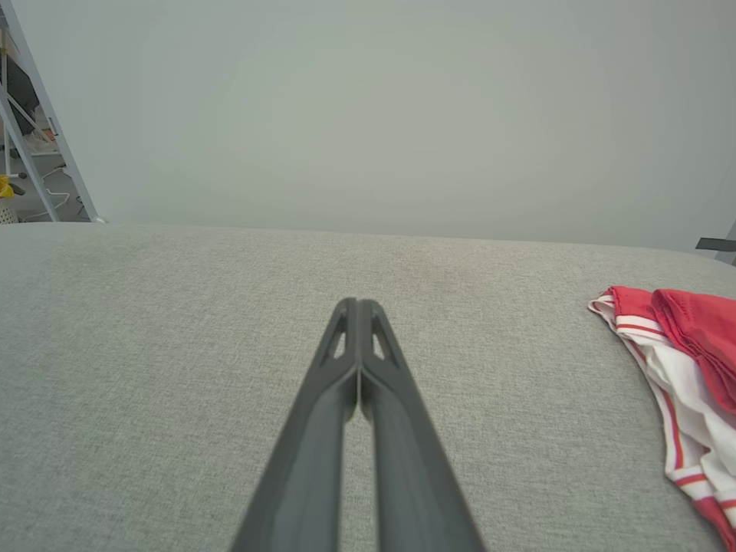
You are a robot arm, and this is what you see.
distance camera the garment seen at (722,359)
[cm]

23.1 centimeters

What is the depth value of the surface at (144,325)? [cm]

30.1 centimeters

What's the as-the-crow-flies distance from the garment seen at (722,359) to the surface at (162,383)? [cm]

35.6 centimeters

In this picture, how far from the camera is the surface at (561,415)? [cm]

23.8 centimeters

Next, the distance between the surface at (711,307) and the surface at (144,325). [cm]

42.8 centimeters

